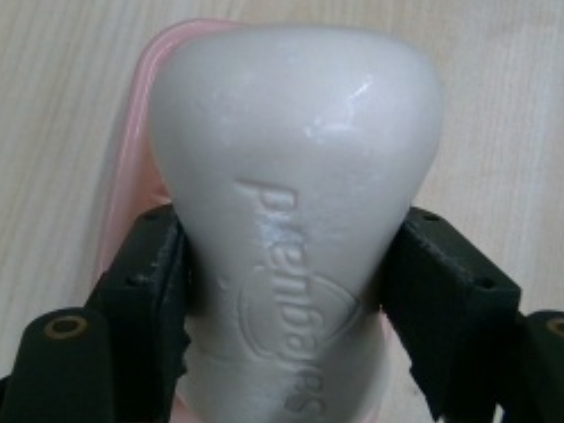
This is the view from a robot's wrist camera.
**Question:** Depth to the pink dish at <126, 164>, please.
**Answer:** Close to 14.5 cm.

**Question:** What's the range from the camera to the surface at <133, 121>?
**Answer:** Around 14.7 cm.

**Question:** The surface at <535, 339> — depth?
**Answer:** The camera is 6.7 cm from the surface at <535, 339>.

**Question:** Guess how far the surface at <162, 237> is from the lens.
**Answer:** 8.2 cm from the camera.

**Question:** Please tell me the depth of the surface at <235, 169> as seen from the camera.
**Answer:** It's about 7.7 cm away.

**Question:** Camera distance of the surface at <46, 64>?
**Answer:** Maybe 17.8 cm.

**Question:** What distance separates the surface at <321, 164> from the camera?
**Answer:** Around 7.6 cm.

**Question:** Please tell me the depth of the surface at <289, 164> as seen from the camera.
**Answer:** 7.6 cm or so.

